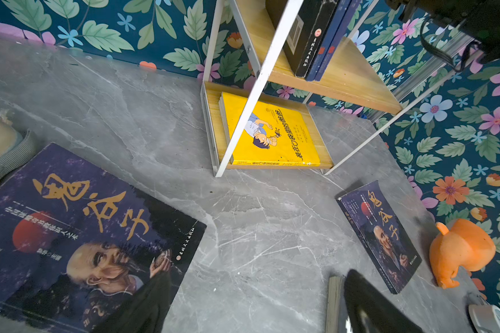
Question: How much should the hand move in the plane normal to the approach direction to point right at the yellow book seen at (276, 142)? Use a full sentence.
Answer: The sideways and vertical offset from the gripper's axis to the yellow book seen at (276, 142) is 0.040 m to the right and 0.036 m down.

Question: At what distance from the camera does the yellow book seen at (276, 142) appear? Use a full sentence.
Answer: The yellow book seen at (276, 142) appears at a camera distance of 0.390 m.

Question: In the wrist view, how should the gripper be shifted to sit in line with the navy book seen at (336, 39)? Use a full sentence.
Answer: The sideways and vertical offset from the gripper's axis to the navy book seen at (336, 39) is 0.079 m to the right and 0.113 m up.

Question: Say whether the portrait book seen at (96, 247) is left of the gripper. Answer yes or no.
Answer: yes

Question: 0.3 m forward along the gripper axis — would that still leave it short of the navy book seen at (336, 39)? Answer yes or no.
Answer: no

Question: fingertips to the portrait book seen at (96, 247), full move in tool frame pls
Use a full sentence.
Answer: The fingertips will meet the portrait book seen at (96, 247) after a gripper-frame move of 0.183 m to the left, 0.081 m down and 0.099 m forward.

